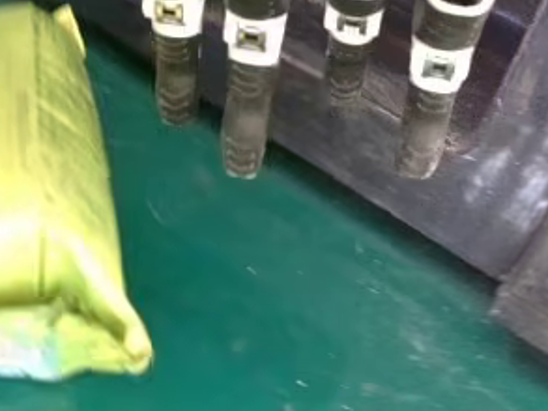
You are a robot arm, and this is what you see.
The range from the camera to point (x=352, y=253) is 231 millimeters.
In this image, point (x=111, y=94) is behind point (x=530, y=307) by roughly 72 millimeters.
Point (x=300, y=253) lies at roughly 222 millimeters from the camera.
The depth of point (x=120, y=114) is 257 millimeters.
